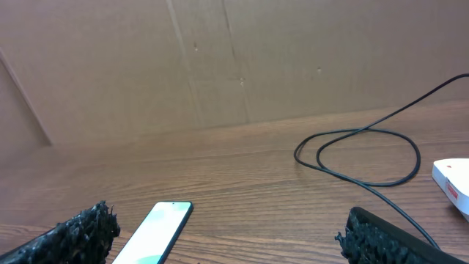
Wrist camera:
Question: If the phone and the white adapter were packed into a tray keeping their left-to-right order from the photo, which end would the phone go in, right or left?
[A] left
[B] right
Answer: A

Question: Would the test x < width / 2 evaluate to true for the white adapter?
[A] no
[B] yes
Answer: A

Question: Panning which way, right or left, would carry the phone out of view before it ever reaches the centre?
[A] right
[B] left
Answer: A

